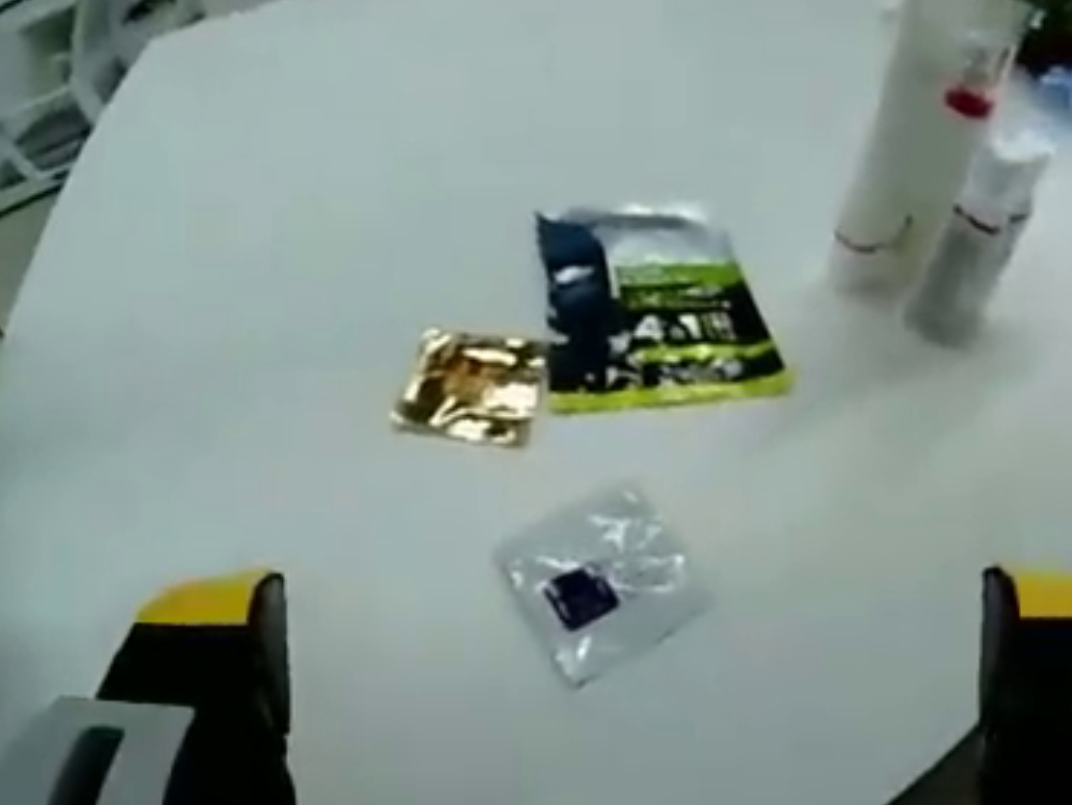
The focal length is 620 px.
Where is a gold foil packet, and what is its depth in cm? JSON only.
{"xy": [476, 386], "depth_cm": 28.1}
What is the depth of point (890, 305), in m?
0.35
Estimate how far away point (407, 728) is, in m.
0.17
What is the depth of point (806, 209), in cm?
41.4
